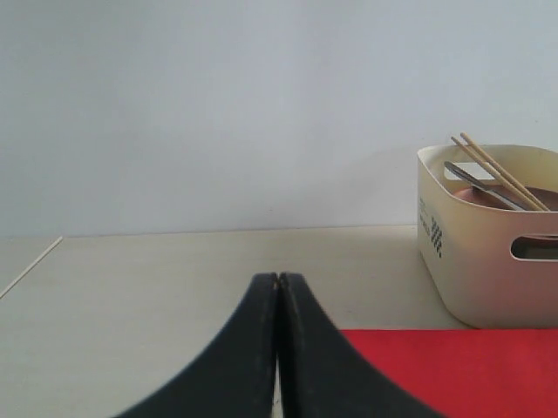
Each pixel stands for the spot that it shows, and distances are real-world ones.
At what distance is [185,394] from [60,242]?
0.73 meters

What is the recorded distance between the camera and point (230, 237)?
69.1cm

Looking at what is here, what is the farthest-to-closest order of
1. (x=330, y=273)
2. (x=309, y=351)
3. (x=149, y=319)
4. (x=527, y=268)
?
(x=330, y=273) > (x=149, y=319) > (x=527, y=268) > (x=309, y=351)

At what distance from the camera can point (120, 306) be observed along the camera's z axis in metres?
0.53

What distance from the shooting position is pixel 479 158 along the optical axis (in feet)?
1.98

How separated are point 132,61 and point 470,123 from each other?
0.50 meters

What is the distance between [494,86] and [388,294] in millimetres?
340

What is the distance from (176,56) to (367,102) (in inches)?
11.09

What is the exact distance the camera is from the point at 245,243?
0.67 m

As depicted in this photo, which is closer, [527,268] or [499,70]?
[527,268]

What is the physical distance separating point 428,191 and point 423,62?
7.75 inches

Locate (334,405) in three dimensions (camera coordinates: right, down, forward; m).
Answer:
(0.008, 0.030, 0.061)

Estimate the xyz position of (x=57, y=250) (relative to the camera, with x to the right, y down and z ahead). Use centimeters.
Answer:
(-34.6, 9.5, 68.2)

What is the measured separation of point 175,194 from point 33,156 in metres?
0.22

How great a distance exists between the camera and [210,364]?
0.238 feet

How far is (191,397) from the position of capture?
6.2cm

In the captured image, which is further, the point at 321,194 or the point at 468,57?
the point at 321,194

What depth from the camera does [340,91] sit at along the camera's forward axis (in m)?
0.62

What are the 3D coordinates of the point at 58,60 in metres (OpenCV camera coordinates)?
(-0.310, -0.183, 0.614)

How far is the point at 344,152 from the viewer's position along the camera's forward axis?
0.66 m

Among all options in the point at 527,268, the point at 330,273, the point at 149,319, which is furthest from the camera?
the point at 330,273

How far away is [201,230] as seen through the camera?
2.352ft
